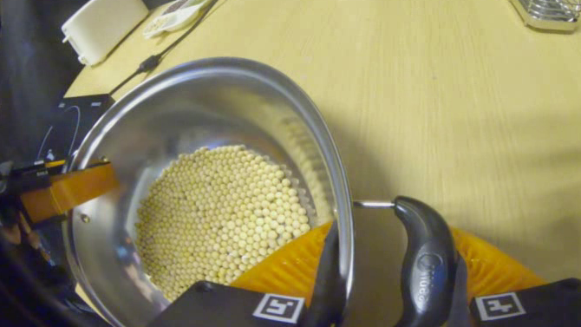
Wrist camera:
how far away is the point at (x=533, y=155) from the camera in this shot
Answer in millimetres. 156
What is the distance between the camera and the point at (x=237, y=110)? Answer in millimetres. 220
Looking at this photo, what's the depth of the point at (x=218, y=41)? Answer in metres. 0.391
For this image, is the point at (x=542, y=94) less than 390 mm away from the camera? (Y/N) Y
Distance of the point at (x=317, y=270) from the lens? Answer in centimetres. 10.3
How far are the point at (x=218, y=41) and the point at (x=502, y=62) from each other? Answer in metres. 0.393
